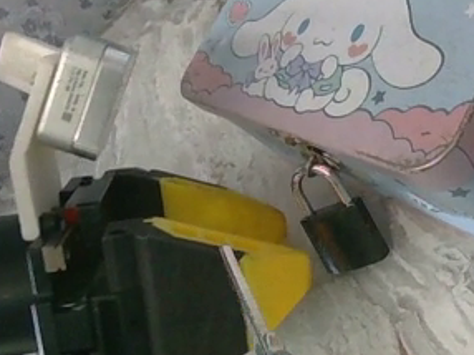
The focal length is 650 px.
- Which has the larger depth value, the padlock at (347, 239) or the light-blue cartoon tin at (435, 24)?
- The padlock
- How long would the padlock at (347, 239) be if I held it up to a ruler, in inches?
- 1.9in
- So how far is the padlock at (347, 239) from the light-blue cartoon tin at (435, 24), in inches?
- 4.0in
